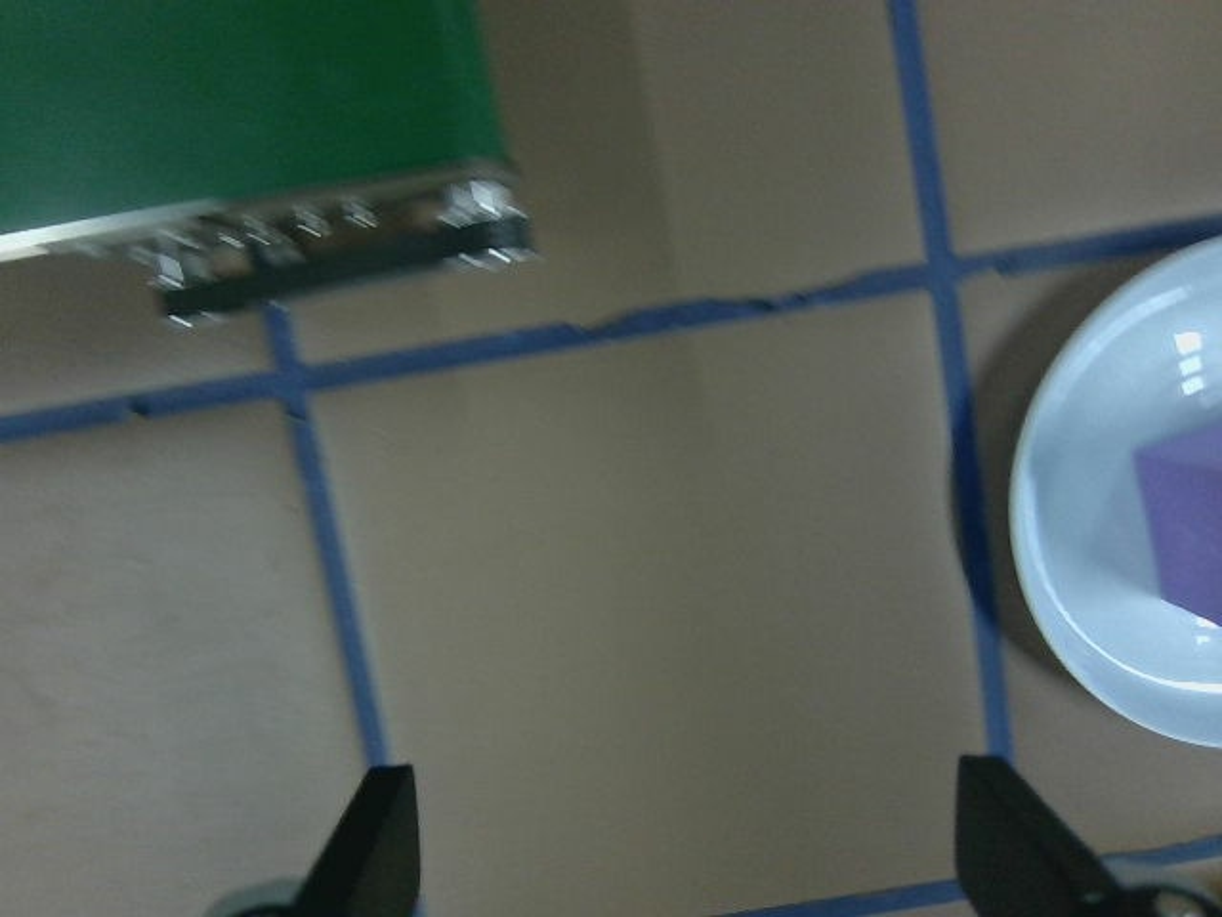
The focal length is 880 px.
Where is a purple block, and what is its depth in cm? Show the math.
Pixel: (1180, 467)
Opposite edges: (1179, 436), (1179, 604)
Span in pixels = 604 - 436 = 168 px
Real span ≈ 6.7 cm
Distance = focal length × real span / span in pixels = 880 × 6.7 / 168 = 35.1 cm
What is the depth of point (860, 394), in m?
0.342
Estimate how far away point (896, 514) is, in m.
0.349
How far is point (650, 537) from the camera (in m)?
0.348
